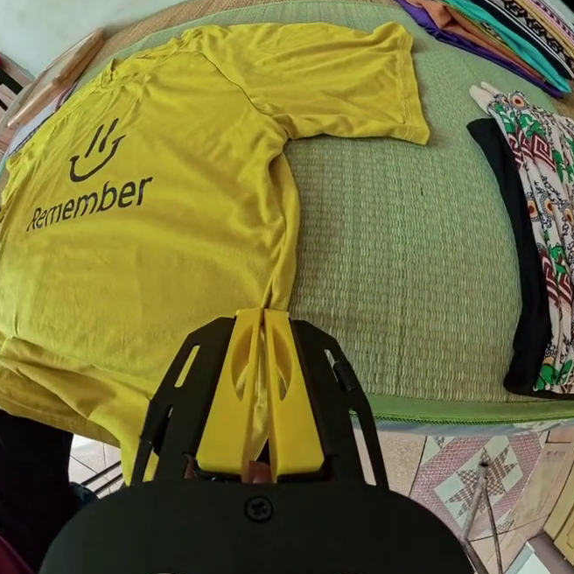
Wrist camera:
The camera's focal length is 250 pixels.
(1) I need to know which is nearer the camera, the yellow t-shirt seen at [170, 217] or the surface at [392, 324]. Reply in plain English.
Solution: The surface at [392, 324] is the nearer one.
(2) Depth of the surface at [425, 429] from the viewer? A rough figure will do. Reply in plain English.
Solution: About 16 cm.
